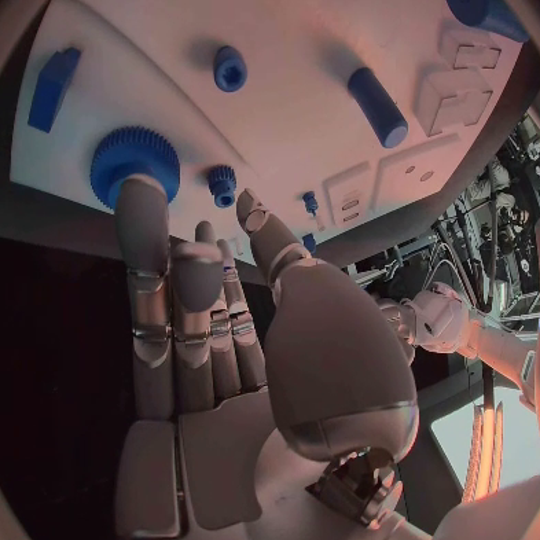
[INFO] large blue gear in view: true
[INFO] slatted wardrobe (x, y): not in the image
